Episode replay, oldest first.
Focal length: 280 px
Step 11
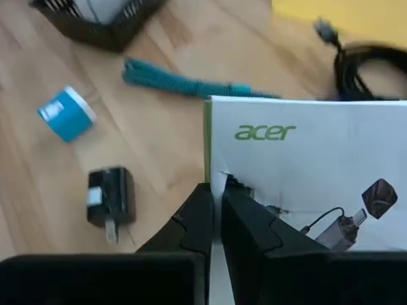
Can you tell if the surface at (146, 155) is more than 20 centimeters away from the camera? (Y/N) Y.
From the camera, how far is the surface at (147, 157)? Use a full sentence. Along the camera's viewing axis, the surface at (147, 157) is 25 centimeters out.
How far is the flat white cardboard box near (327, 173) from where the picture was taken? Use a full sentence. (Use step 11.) The depth of the flat white cardboard box near (327, 173) is 11 centimeters.
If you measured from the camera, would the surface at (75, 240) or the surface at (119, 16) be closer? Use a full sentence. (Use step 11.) The surface at (75, 240) and the surface at (119, 16) differ in depth, and the closer of them is the surface at (75, 240).
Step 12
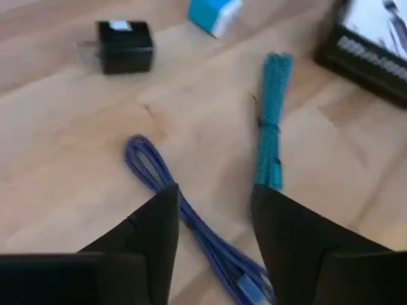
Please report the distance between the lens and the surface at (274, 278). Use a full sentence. The surface at (274, 278) sits 8 centimeters from the camera.
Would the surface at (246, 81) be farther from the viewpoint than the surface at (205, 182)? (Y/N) Y.
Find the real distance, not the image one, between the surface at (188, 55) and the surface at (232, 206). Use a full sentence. As the crow flies, the surface at (188, 55) to the surface at (232, 206) is 14 centimeters.
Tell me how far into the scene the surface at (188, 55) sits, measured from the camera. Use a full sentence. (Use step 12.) The surface at (188, 55) lies at roughly 25 centimeters from the camera.
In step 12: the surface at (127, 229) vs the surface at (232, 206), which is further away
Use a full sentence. As for the surface at (127, 229) and the surface at (232, 206), the farther away is the surface at (232, 206).
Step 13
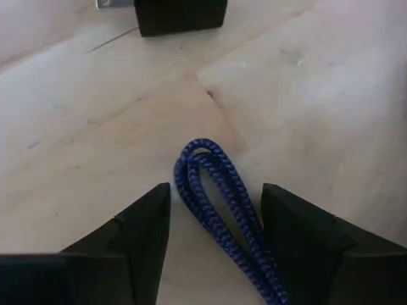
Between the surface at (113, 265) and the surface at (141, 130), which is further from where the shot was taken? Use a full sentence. For the surface at (141, 130) versus the surface at (113, 265), the deeper object is the surface at (141, 130).
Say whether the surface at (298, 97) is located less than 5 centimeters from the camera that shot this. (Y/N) N.
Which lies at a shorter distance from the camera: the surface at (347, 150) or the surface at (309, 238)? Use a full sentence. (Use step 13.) In the comparison between the surface at (347, 150) and the surface at (309, 238), the closer to the camera is the surface at (309, 238).
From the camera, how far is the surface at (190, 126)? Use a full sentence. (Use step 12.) From where the picture was taken, the surface at (190, 126) is about 22 centimeters away.
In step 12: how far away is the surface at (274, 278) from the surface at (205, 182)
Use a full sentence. The actual distance between the surface at (205, 182) and the surface at (274, 278) is close to 12 centimeters.
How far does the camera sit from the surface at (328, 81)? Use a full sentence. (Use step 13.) From where the picture was taken, the surface at (328, 81) is about 12 centimeters away.
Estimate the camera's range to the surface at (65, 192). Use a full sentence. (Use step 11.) The z-distance from the camera to the surface at (65, 192) is 24 centimeters.
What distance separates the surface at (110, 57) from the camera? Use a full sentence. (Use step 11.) In camera coordinates, the surface at (110, 57) has a depth of 32 centimeters.
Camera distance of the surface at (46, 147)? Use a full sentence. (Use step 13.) Looking through the camera, the surface at (46, 147) is about 10 centimeters away.
